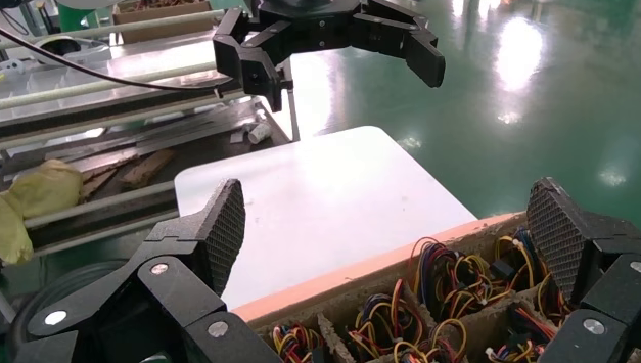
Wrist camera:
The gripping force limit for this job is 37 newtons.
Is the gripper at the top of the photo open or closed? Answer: Open
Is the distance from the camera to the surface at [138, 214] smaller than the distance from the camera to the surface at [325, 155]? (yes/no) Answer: No
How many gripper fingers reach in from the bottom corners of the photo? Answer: Two gripper fingers reach in from the bottom corners.
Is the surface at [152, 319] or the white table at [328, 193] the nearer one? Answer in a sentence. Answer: Checking the surface at [152, 319] against the white table at [328, 193], the one with less depth is the surface at [152, 319].
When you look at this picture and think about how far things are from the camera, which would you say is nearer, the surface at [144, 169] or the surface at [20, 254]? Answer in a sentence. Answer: The surface at [144, 169] and the surface at [20, 254] differ in depth, and the closer of them is the surface at [20, 254].
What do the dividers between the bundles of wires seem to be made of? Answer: They seem to be made of cardboard.
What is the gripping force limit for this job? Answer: The gripping force limit is 37 newtons.
